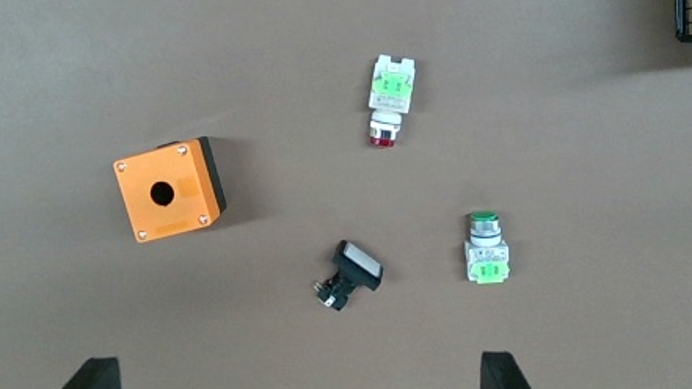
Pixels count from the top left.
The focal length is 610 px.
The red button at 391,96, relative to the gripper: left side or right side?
The red button at 391,96? right.
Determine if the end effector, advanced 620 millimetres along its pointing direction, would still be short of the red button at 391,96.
No.
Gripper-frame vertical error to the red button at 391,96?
Move 66 millimetres up.
